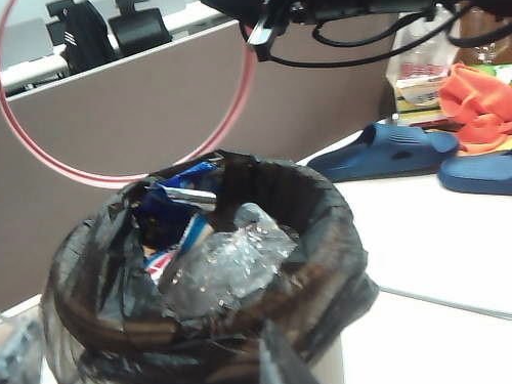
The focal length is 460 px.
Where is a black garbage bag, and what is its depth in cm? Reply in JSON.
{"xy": [117, 342], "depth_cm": 29.7}
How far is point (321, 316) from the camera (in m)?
0.29
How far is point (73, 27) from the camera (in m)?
2.83
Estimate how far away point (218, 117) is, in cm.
87.2
